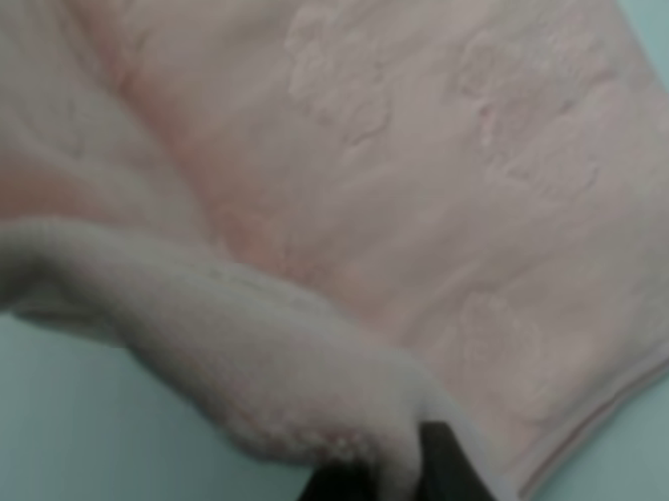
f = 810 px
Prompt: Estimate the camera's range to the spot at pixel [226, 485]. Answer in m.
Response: About 0.214 meters

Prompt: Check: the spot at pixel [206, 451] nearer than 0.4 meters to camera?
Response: Yes

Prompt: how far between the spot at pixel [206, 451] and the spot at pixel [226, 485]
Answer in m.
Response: About 0.011 meters

